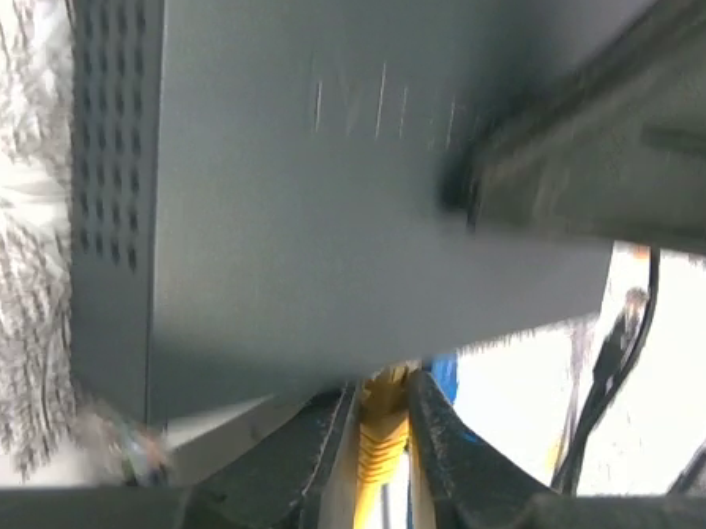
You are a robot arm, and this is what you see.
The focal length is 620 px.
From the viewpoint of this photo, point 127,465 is 4.4in away.
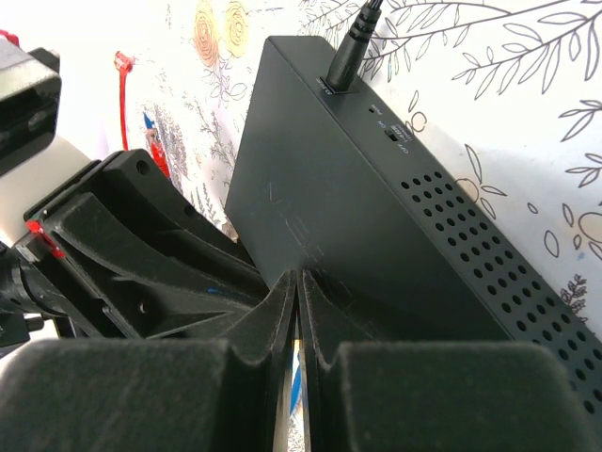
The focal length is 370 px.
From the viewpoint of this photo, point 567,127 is 3.3in away.
